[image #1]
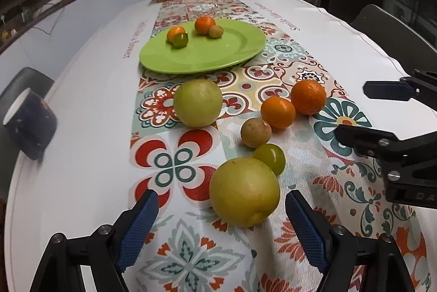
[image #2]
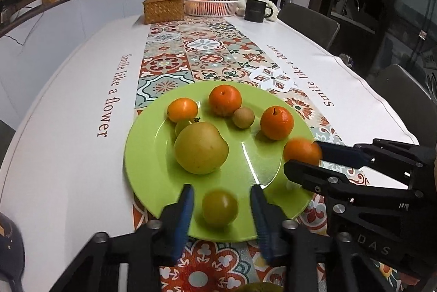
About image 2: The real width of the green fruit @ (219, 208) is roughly 2.6 centimeters.
